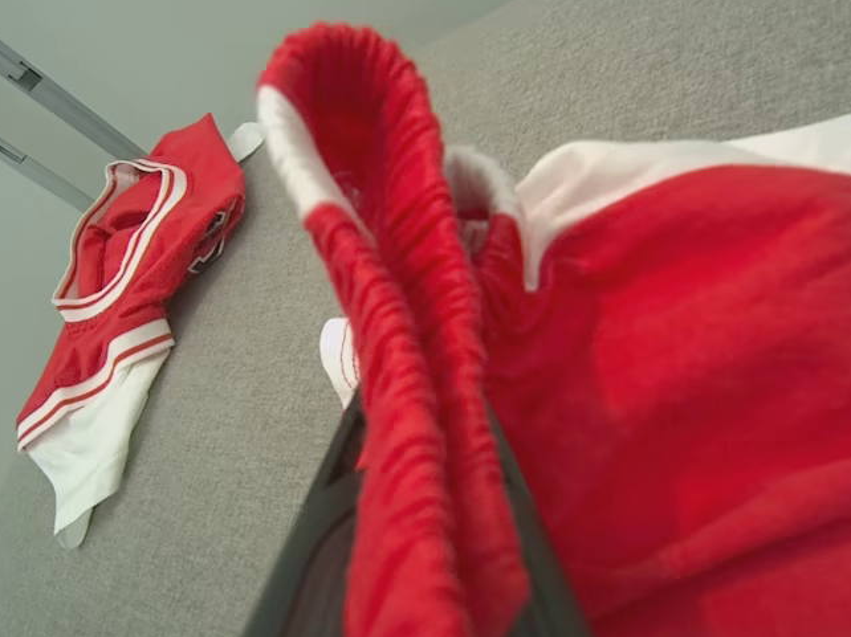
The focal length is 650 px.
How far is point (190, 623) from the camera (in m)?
0.245
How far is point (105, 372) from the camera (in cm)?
36.2
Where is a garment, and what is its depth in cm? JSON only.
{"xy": [155, 227], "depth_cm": 38.2}
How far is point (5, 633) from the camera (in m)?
0.350
